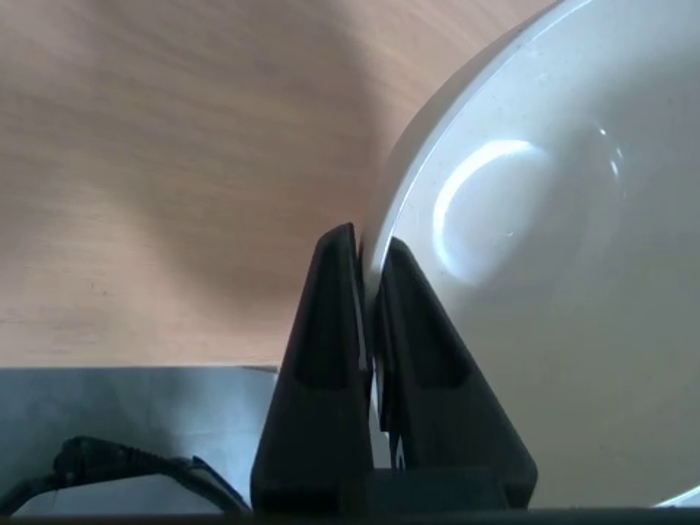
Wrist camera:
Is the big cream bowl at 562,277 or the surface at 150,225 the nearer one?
surface at 150,225

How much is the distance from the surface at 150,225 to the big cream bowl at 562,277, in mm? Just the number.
147

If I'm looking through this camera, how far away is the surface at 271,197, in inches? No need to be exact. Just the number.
7

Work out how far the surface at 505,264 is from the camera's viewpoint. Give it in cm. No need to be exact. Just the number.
18

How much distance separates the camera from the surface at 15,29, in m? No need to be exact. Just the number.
0.13

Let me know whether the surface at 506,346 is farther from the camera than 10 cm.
Yes.

